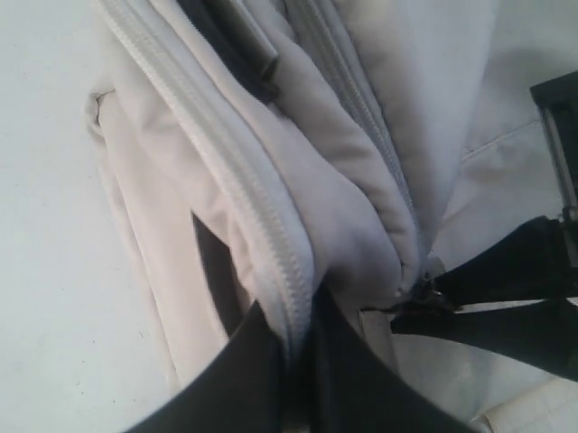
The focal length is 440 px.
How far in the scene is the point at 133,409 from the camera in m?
0.26

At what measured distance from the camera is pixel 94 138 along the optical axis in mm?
266

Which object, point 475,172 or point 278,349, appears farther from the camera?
point 475,172

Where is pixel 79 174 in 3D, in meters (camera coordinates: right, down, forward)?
(-0.123, -0.013, 0.266)

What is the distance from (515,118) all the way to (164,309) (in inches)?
8.55

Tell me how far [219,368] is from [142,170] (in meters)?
0.19

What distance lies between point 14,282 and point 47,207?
4.5 centimetres

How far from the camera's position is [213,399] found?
6.7 centimetres

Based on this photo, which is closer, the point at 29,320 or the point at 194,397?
the point at 194,397

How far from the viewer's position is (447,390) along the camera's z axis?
0.22 m

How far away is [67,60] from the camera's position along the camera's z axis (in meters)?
0.27

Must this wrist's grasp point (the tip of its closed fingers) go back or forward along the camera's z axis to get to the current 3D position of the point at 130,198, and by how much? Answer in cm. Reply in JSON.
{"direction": "forward", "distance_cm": 13.7}

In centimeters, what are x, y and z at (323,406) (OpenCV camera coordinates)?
(0.5, 3.1, 6.6)

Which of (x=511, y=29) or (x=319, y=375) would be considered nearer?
(x=319, y=375)

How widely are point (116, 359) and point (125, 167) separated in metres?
0.11

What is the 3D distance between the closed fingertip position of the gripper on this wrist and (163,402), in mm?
180

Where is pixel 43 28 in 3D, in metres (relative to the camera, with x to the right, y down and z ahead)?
(-0.147, -0.102, 0.271)

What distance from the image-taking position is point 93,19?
277 mm

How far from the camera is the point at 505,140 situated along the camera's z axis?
23.6 centimetres

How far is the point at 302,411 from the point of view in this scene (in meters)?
0.10

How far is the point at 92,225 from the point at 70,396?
9.6 cm

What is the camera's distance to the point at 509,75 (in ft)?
0.78

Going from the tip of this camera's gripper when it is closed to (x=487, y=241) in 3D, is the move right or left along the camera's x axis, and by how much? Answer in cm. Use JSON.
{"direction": "right", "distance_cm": 10.2}

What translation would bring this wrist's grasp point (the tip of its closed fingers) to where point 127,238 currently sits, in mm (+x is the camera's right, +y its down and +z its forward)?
(-95, -7, 142)
